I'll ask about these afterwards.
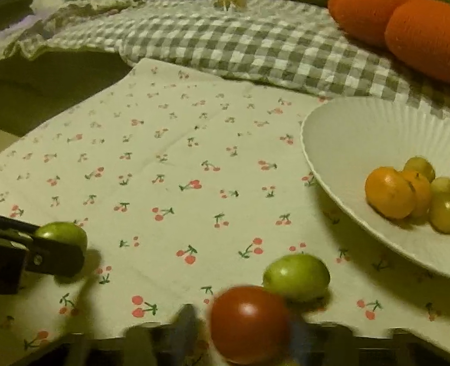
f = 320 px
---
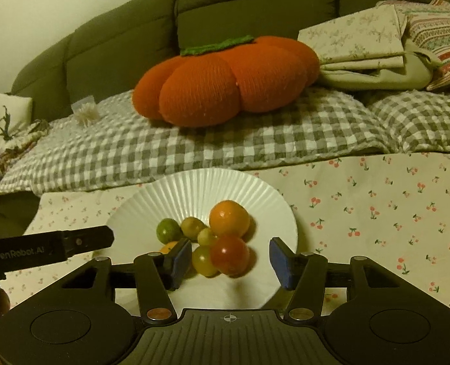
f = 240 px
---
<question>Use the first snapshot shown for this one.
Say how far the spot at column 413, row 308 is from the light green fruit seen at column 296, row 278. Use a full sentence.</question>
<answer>The spot at column 413, row 308 and the light green fruit seen at column 296, row 278 sit about 3.2 in from each other.</answer>
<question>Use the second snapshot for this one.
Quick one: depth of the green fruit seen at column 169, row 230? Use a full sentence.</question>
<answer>Measured from the camera, the green fruit seen at column 169, row 230 is 9.8 in away.</answer>
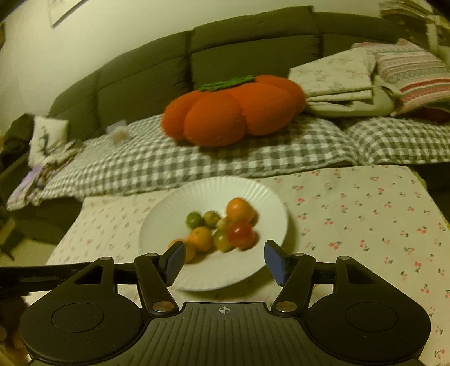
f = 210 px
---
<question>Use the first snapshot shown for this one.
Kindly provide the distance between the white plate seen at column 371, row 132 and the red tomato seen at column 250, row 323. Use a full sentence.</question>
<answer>The direct distance between the white plate seen at column 371, row 132 and the red tomato seen at column 250, row 323 works out to 8.7 in.</answer>
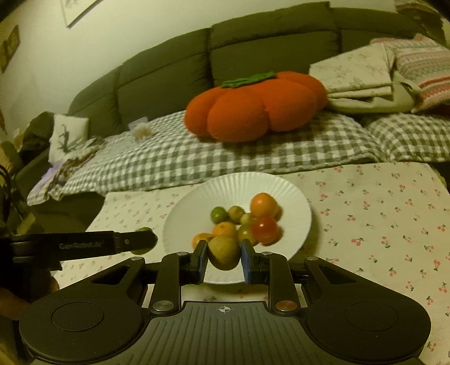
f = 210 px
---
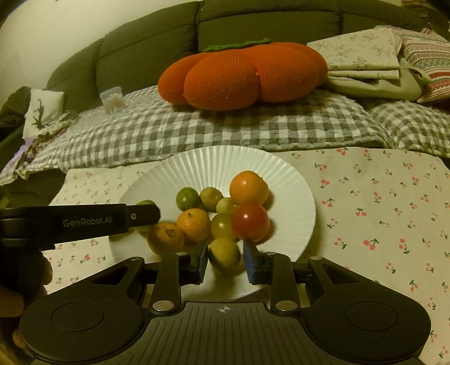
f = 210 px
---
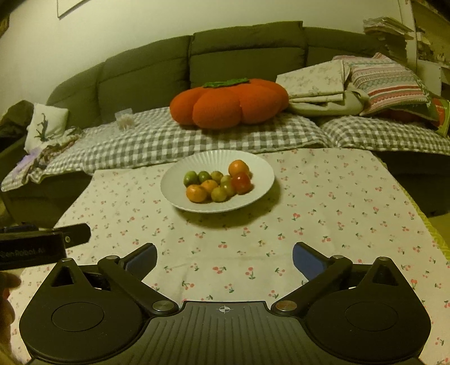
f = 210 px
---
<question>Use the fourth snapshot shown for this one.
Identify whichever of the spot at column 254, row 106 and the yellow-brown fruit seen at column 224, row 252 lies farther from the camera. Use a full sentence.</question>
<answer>Of the spot at column 254, row 106 and the yellow-brown fruit seen at column 224, row 252, the more remote from the camera is the spot at column 254, row 106.</answer>
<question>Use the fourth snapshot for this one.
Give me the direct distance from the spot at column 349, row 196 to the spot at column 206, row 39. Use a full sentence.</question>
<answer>The spot at column 349, row 196 and the spot at column 206, row 39 are 37.3 in apart.</answer>
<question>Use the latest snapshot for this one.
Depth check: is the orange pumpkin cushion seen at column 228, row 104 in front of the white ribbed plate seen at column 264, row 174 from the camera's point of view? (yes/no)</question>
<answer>no</answer>
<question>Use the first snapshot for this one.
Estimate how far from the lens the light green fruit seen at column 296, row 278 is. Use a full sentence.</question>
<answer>From where the picture was taken, the light green fruit seen at column 296, row 278 is about 5.8 in away.</answer>
